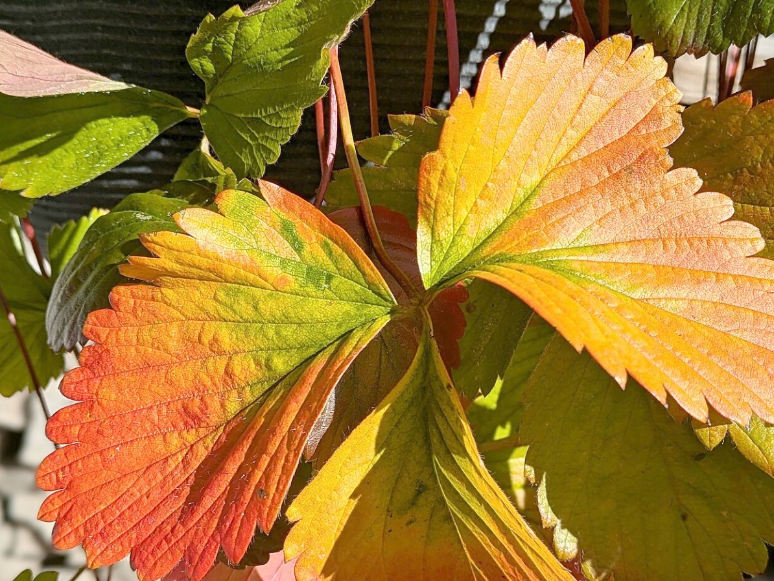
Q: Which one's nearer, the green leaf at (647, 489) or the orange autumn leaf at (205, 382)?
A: The orange autumn leaf.
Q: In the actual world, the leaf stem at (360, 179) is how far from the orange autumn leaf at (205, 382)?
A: 4.5 cm.
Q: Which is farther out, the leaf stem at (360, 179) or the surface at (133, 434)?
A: The leaf stem at (360, 179).
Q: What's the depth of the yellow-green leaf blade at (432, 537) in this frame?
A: 16.8 cm.
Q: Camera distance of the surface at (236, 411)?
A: 16.1 cm.
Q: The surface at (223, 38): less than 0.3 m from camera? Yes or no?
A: Yes.
